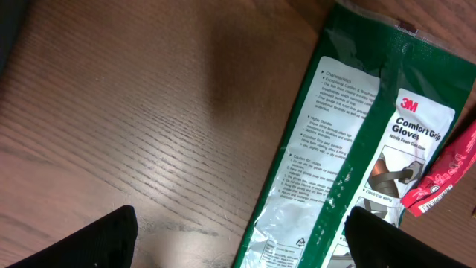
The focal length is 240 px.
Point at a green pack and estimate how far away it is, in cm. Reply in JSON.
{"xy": [387, 84], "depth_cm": 18.8}
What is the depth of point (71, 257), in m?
0.06
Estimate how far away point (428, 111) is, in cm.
19.6
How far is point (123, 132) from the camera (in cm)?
19.5
